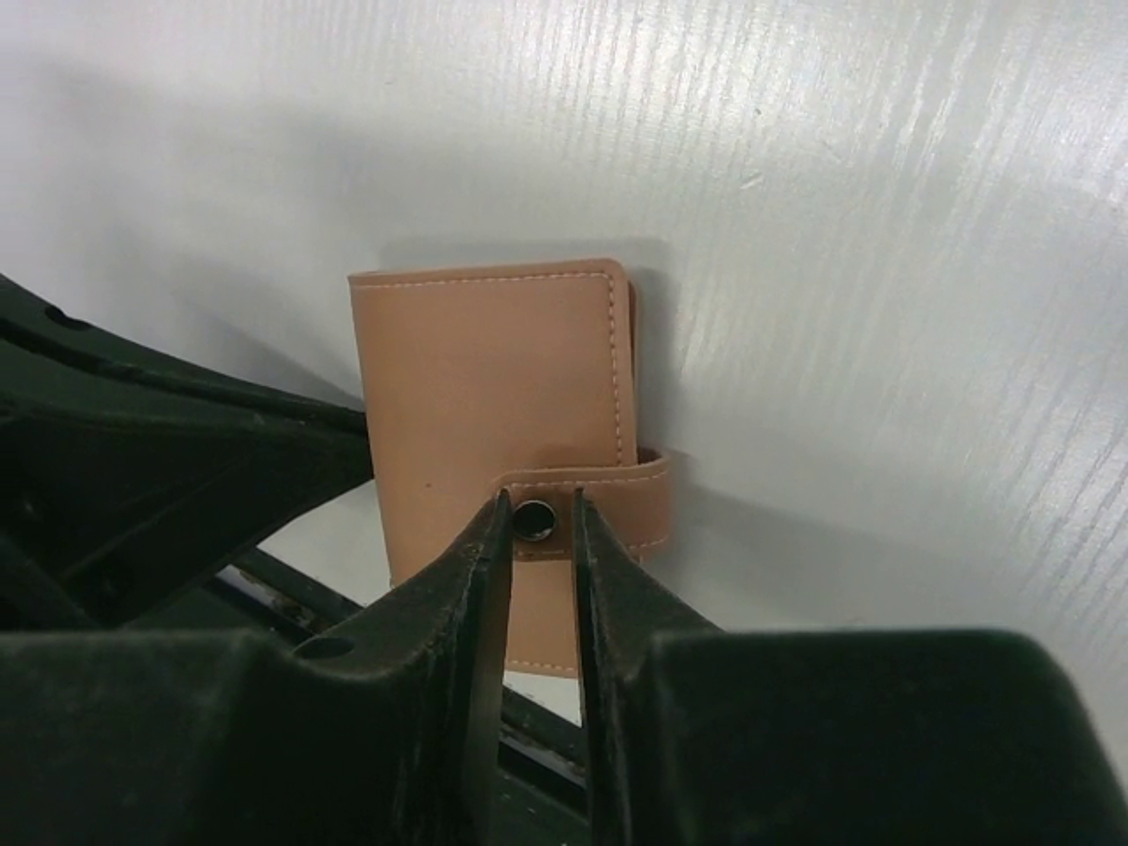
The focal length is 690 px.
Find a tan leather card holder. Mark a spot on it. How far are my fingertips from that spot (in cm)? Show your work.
Where the fingertips would meet: pixel (540, 518), depth: about 14.9 cm
Tan leather card holder: pixel (499, 369), depth: about 15.9 cm
Forward = object depth - fingertip depth = 15.9 - 14.9 = 1.0 cm
Right of the fingertips: about -1.0 cm
Down from the fingertips: about -3.3 cm
Straight-line distance = sqrt(forward^2 + right^2 + down^2) = sqrt(1.0^2 + (-1.0)^2 + (-3.3)^2) = 3.6 cm
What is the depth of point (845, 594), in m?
0.158
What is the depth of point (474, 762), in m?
0.087
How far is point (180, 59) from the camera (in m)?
0.201
